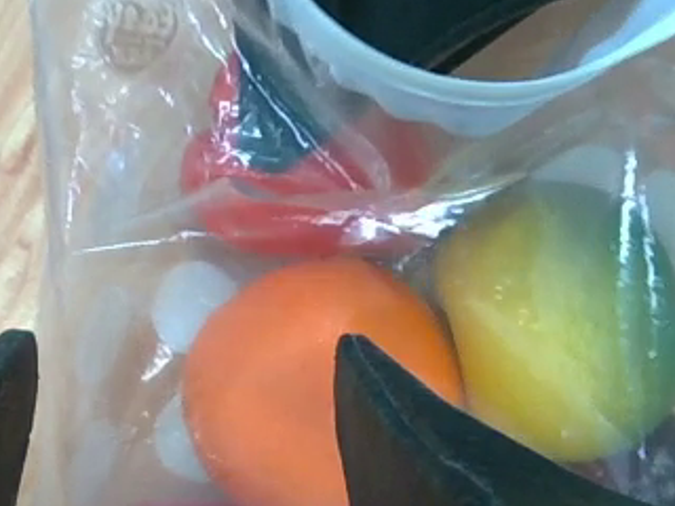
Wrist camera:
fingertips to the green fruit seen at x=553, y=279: 107 mm.
